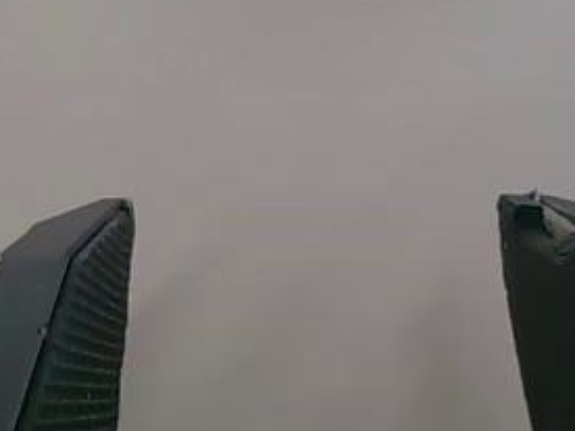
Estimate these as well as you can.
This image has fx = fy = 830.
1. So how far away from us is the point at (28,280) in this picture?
75 mm
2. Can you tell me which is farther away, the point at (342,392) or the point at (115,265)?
The point at (342,392)
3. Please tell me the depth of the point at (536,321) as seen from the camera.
93 mm
